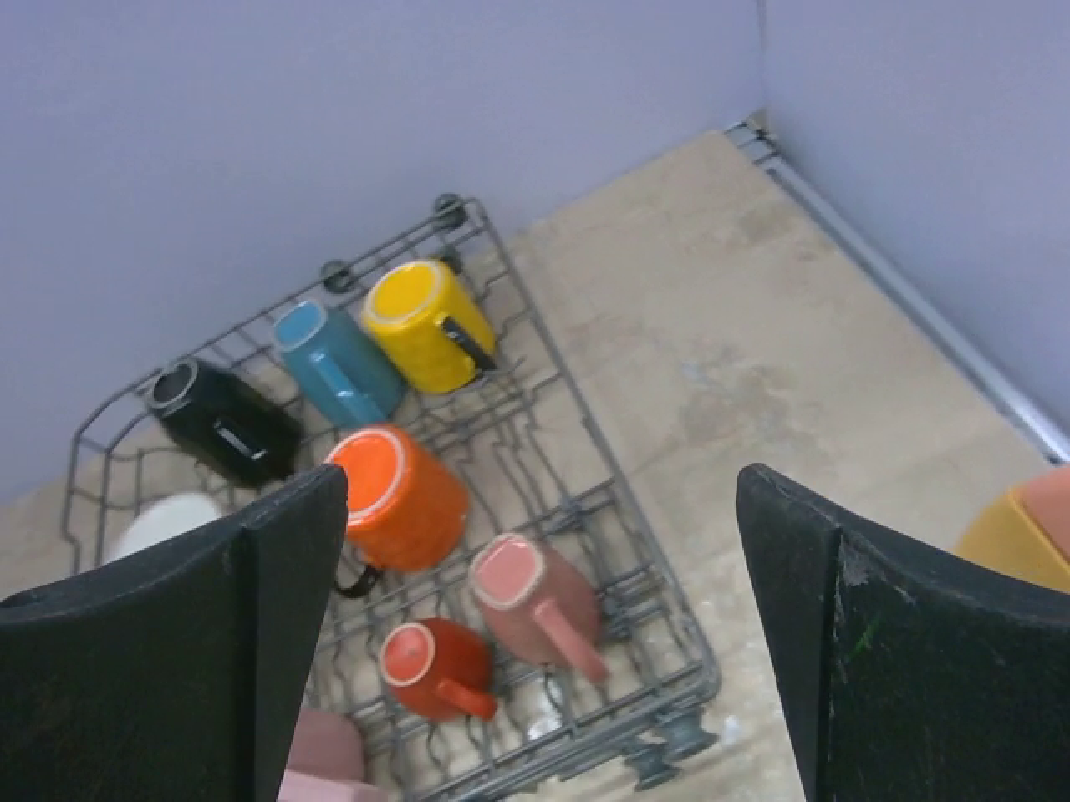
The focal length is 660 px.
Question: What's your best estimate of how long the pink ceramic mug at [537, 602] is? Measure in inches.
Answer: ~4.0 in

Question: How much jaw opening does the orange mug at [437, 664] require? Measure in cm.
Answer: ~7.2 cm

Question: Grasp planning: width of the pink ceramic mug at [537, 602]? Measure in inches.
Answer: ~2.4 in

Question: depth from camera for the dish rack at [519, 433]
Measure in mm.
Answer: ~540 mm

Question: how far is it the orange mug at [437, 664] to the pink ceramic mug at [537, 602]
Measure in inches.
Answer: ~3.4 in

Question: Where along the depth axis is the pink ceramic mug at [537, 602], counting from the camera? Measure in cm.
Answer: ~36.4 cm

